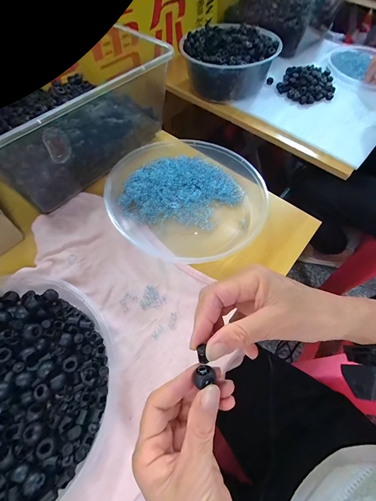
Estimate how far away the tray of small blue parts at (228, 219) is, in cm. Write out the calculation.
Edge pixels: (103, 202), (268, 202)
Real size ≈ 25.8 cm
Apparent size = 268 − 103 = 165 px
Focal length ≈ 240 px
Distance = focal length × real size / apparent size = 240 × 25.8 / 165 = 37.5 cm
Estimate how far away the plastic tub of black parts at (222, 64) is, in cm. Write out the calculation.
Edge pixels: (179, 50), (281, 50)
Real size ≈ 25.6 cm
Apparent size = 281 − 179 = 102 px
Distance = focal length × real size / apparent size = 240 × 25.6 / 102 = 60.2 cm
